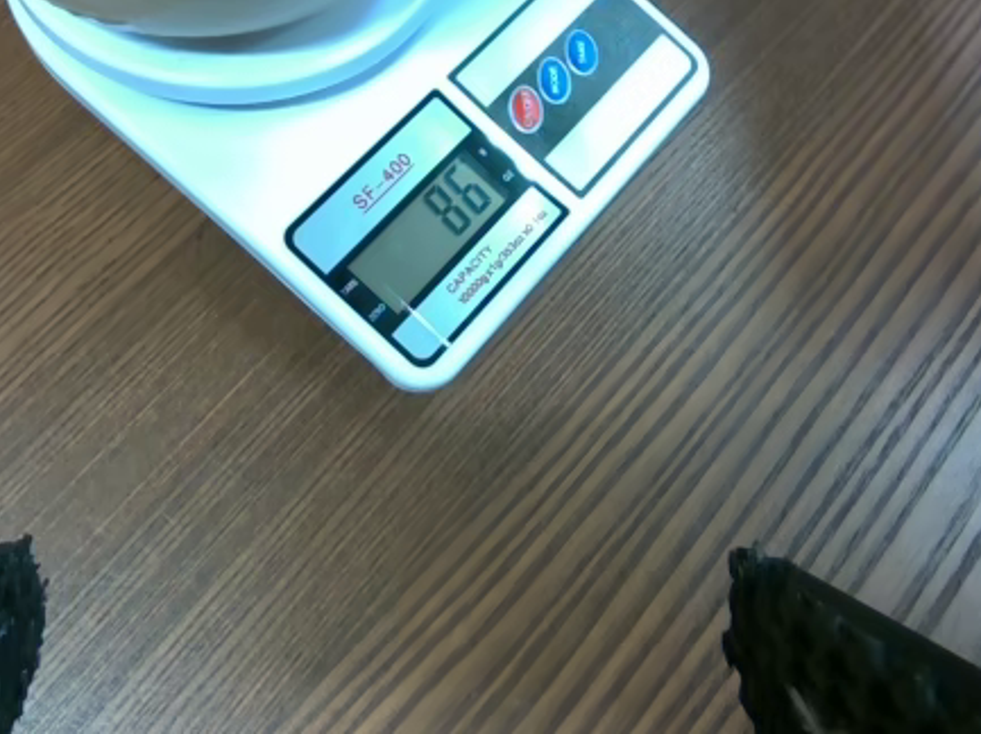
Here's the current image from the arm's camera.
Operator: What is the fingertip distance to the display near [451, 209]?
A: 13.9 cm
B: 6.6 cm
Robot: A: 13.9 cm
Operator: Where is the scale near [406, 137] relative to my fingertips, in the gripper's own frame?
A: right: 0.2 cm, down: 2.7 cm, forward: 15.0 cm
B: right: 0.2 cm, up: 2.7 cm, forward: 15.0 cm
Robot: B: right: 0.2 cm, up: 2.7 cm, forward: 15.0 cm
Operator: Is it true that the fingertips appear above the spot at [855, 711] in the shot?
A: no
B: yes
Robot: B: yes
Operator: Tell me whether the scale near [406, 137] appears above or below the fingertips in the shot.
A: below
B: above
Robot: B: above
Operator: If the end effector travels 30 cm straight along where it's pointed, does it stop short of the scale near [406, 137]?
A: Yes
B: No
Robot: B: No
